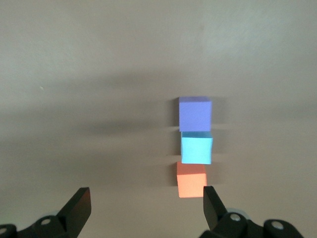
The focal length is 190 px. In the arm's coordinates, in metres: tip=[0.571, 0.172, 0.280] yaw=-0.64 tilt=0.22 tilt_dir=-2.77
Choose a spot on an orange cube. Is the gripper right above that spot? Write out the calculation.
Orange cube: at (190, 180)
Spot straight below the gripper: (168, 109)
Gap right in the image ~ 0.054 m
Gap up in the image ~ -0.143 m
Image right, in the arm's axes = (cos(yaw), sin(yaw)) = (cos(-0.64), sin(-0.64)) = (0.802, -0.597)
Image up, in the arm's axes = (-sin(yaw), cos(yaw)) = (0.597, 0.802)
Move = gap right * image right + gap up * image up = 0.054 * (0.802, -0.597) + (-0.143) * (0.597, 0.802) = (-0.042, -0.147) m
New position = tip + move = (0.571, 0.172) + (-0.042, -0.147) = (0.529, 0.025) m
Length of the move = sqrt((-0.042)**2 + (-0.147)**2) = 0.153 m
Lined up (within 0.02 m)? 0.153 >= 0.02, so no
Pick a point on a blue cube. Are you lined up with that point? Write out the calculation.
Blue cube: at (196, 148)
Spot straight below the gripper: (168, 109)
Gap right in the image ~ 0.063 m
Gap up in the image ~ -0.066 m
Image right, in the arm's axes = (cos(yaw), sin(yaw)) = (cos(-0.64), sin(-0.64)) = (0.802, -0.597)
Image up, in the arm's axes = (-sin(yaw), cos(yaw)) = (0.597, 0.802)
Move = gap right * image right + gap up * image up = 0.063 * (0.802, -0.597) + (-0.066) * (0.597, 0.802) = (0.011, -0.091) m
New position = tip + move = (0.571, 0.172) + (0.011, -0.091) = (0.582, 0.081) m
Length of the move = sqrt(0.011**2 + (-0.091)**2) = 0.092 m
Lined up (within 0.02 m)? 0.092 >= 0.02, so no
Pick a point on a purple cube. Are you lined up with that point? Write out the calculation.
Purple cube: at (195, 113)
Spot straight below the gripper: (168, 109)
Gap right in the image ~ 0.056 m
Gap up in the image ~ 0.009 m (measured in the arm's xy plane; from this camera angle, the point appears below the landing spot)
Image right, in the arm's axes = (cos(yaw), sin(yaw)) = (cos(-0.64), sin(-0.64)) = (0.802, -0.597)
Image up, in the arm's axes = (-sin(yaw), cos(yaw)) = (0.597, 0.802)
Move = gap right * image right + gap up * image up = 0.056 * (0.802, -0.597) + 0.009 * (0.597, 0.802) = (0.050, -0.026) m
New position = tip + move = (0.571, 0.172) + (0.050, -0.026) = (0.621, 0.146) m
Length of the move = sqrt(0.050**2 + (-0.026)**2) = 0.056 m
Lined up (within 0.02 m)? 0.056 >= 0.02, so no
